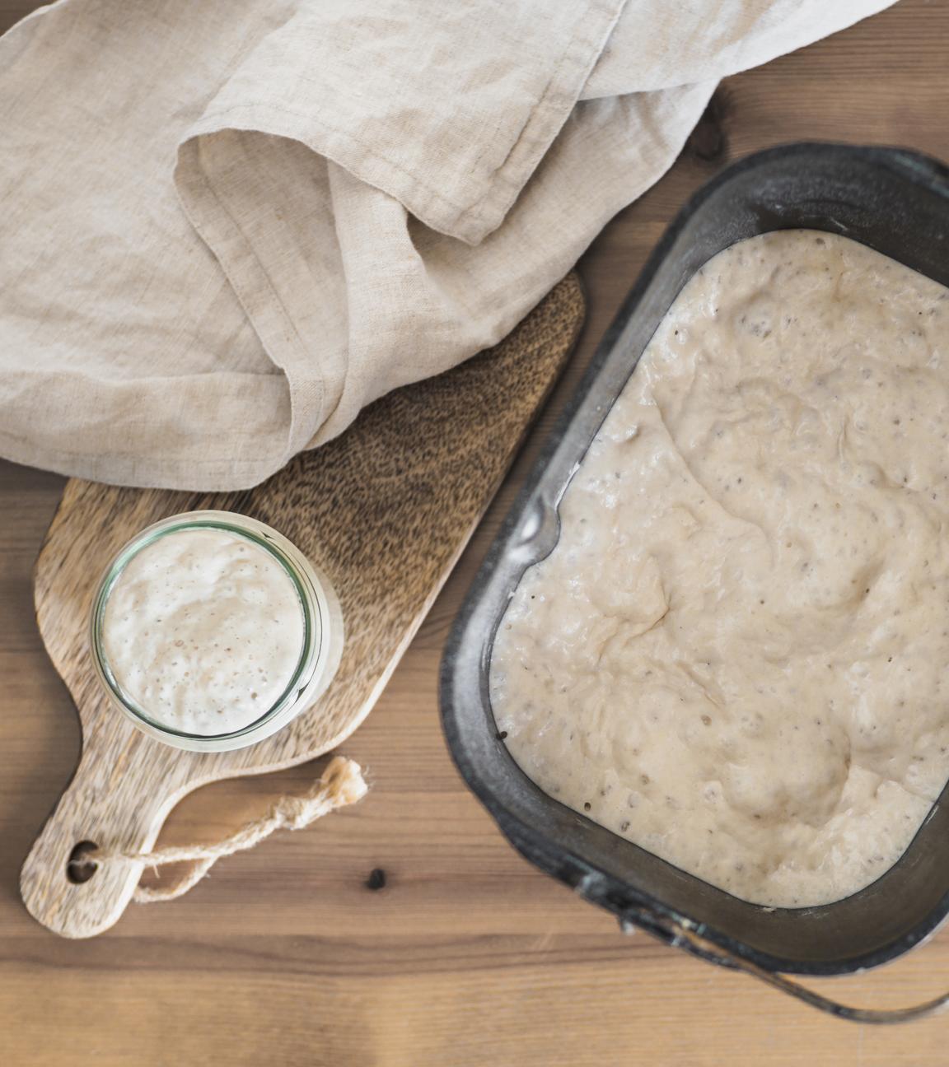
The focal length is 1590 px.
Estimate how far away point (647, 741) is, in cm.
55.1
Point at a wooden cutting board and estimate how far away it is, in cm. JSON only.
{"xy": [346, 530], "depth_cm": 57.2}
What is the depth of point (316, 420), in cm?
54.8
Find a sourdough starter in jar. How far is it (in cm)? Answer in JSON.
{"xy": [203, 631], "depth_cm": 53.5}
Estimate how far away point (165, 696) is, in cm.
53.6
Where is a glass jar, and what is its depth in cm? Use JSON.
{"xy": [310, 649], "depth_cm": 53.5}
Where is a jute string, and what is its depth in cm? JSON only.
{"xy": [248, 836], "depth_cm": 57.4}
